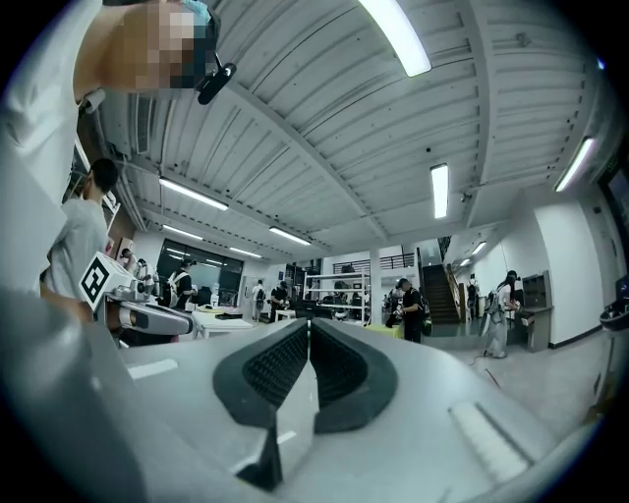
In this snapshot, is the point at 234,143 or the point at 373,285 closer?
the point at 234,143

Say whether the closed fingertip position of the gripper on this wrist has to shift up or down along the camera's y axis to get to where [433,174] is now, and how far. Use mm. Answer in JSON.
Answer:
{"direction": "up", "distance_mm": 934}

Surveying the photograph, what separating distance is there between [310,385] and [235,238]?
479.0 centimetres

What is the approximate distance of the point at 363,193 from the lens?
249.8cm

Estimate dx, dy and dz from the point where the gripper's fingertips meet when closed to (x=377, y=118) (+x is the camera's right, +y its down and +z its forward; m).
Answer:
(0.737, -1.501, 1.154)

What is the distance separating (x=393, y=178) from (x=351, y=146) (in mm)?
910

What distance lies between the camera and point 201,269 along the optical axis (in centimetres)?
540.0

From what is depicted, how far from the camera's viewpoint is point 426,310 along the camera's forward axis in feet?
7.928

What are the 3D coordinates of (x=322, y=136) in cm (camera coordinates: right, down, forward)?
(13.0, -137.2, 156.1)

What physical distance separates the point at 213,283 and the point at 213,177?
195.78 inches

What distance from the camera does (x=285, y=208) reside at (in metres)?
3.156

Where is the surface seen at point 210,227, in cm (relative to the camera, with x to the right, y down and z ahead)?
(-327.8, -68.2, 425.6)

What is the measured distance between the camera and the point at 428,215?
2.863m

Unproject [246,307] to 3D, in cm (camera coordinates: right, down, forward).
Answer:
(-283.1, 251.6, 584.7)

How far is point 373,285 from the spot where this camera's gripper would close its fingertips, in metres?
4.339

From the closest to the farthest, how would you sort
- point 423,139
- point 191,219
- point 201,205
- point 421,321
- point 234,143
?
point 423,139 < point 234,143 < point 421,321 < point 201,205 < point 191,219

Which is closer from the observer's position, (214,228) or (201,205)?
(201,205)

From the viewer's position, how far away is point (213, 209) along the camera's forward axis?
10.874 feet

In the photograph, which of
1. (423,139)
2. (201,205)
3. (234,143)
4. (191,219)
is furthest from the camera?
(191,219)

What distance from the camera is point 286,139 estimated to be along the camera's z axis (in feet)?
4.692

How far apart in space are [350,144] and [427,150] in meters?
1.047

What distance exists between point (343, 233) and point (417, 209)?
1.996 metres

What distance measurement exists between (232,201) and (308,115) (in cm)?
231.7

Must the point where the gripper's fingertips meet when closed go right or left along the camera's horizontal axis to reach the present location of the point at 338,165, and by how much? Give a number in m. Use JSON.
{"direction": "right", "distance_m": 0.391}

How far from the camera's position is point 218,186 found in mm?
2459

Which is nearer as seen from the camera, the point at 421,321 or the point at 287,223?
the point at 421,321

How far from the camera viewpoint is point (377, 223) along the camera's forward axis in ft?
11.003
